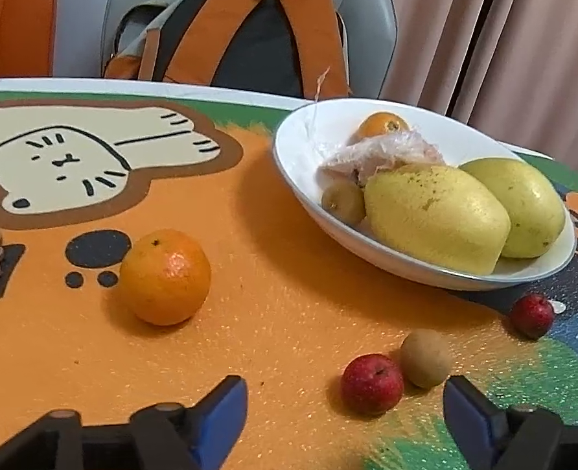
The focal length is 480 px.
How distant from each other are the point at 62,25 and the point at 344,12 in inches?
23.90

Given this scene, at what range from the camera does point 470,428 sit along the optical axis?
10.7cm

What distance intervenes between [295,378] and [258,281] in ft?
0.204

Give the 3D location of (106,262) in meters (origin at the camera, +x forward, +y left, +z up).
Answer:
(0.240, 0.096, -0.013)

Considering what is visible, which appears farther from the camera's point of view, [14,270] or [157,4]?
[157,4]

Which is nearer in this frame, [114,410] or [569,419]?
[114,410]

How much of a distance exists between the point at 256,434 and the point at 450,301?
0.454ft

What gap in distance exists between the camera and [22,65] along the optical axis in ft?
2.612

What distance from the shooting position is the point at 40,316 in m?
0.206

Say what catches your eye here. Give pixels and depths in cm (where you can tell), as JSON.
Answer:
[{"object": "backpack", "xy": [249, 33], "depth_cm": 64.1}, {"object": "brown round fruit", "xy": [426, 358], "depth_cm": 20.1}, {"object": "small brown fruit", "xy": [343, 201], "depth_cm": 27.0}, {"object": "red fruit", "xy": [372, 384], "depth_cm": 18.6}, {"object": "white bowl", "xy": [301, 176]}]

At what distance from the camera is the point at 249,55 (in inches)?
24.83

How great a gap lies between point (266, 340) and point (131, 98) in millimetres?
279

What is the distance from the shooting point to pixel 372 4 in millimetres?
688

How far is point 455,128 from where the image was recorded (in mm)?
367

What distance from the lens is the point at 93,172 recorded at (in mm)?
302

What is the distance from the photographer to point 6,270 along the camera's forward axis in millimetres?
223

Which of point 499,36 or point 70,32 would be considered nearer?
point 70,32

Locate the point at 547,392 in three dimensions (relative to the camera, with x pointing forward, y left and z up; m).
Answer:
(0.216, -0.134, -0.082)
